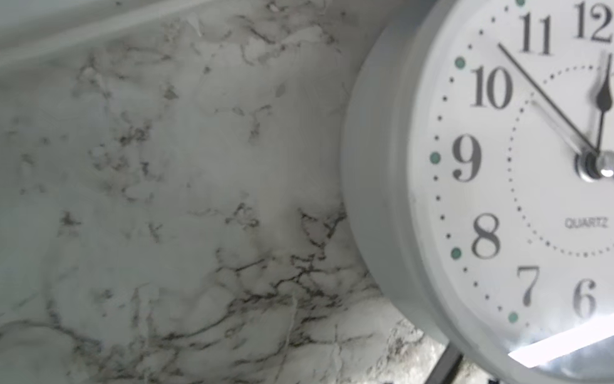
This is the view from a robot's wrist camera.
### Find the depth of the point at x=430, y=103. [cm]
7.6

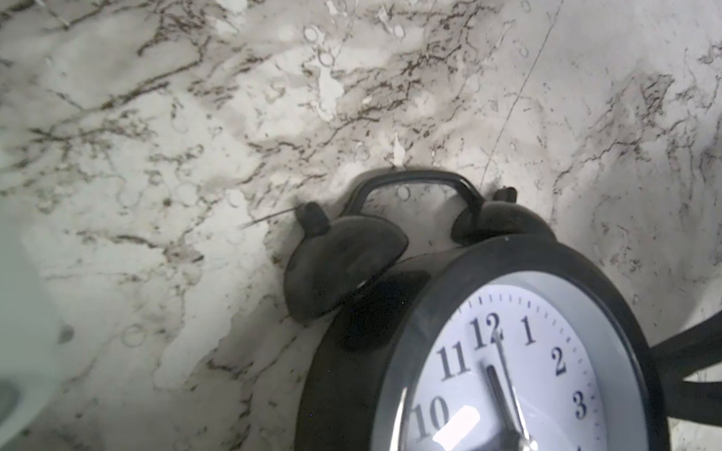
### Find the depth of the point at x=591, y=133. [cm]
19.3

